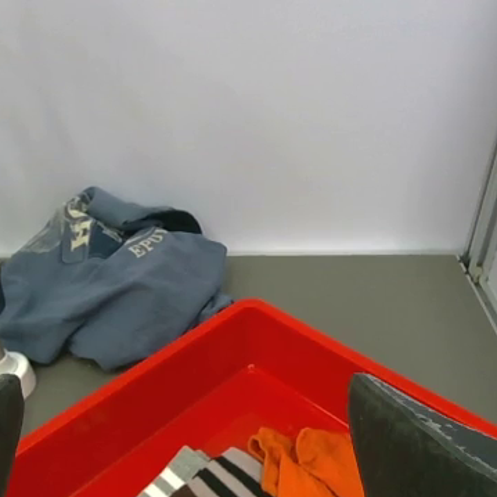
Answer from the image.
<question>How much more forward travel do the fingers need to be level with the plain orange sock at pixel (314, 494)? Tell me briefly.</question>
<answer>I'd say 0.076m.</answer>
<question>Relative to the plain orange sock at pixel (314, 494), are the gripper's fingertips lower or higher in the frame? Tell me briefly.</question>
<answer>The gripper's fingertips are higher in the frame.</answer>
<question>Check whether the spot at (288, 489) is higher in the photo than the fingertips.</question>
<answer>No.</answer>
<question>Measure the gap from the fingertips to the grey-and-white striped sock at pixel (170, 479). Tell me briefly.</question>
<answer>0.332m.</answer>
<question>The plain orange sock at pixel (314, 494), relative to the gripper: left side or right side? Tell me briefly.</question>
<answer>The answer is right.</answer>
